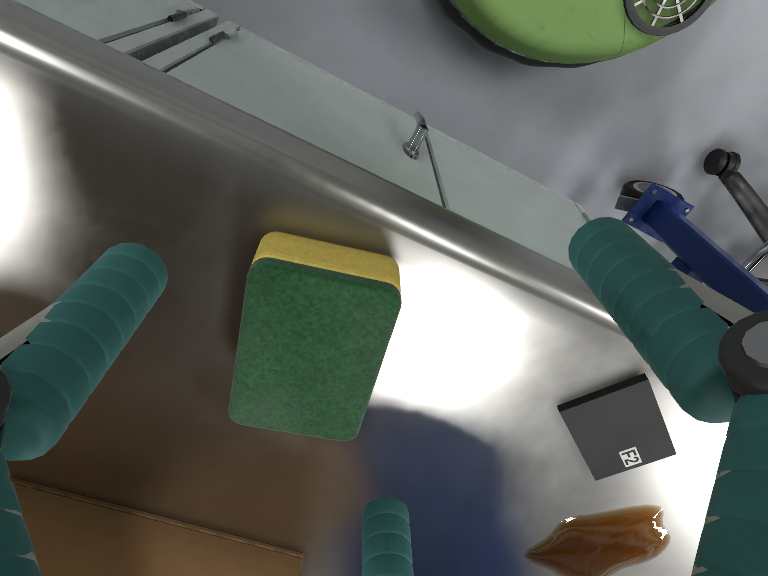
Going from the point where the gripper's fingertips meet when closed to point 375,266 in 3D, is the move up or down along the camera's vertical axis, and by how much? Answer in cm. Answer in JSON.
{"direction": "up", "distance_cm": 2.7}

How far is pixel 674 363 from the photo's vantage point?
0.245 ft

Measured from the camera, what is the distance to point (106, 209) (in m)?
0.227

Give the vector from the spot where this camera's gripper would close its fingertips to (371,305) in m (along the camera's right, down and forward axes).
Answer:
(-0.003, -0.010, 0.089)

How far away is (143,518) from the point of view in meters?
0.339

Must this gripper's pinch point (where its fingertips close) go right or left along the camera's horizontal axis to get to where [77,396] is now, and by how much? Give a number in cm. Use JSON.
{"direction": "left", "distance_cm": 4.4}

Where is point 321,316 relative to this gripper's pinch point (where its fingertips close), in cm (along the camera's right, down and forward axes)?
(-2.4, -0.5, 9.1)

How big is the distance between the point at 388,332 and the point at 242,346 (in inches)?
2.54

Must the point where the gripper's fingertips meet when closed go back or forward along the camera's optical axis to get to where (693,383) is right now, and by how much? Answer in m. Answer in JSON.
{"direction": "back", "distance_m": 0.057}

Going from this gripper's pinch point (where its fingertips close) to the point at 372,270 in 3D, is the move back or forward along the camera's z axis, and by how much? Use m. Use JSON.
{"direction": "forward", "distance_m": 0.095}

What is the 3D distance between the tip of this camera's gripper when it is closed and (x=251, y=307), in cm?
10.3

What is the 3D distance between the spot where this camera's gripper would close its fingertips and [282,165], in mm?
120

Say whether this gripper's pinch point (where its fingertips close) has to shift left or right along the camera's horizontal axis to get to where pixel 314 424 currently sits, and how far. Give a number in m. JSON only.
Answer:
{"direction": "left", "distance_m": 0.032}

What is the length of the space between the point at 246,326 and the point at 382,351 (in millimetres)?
60

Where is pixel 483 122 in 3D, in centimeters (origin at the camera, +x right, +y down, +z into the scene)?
(20.9, -34.7, 109.0)

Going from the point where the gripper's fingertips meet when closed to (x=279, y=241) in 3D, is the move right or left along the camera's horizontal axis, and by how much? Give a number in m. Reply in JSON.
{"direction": "left", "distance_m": 0.043}

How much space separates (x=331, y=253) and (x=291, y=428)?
9.3cm

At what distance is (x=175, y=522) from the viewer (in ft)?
1.138

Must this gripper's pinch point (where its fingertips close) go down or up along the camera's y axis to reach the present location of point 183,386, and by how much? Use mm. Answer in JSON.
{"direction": "down", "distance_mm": 37}

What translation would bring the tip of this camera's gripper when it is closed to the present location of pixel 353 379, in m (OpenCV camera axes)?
(-0.012, 0.025, 0.111)
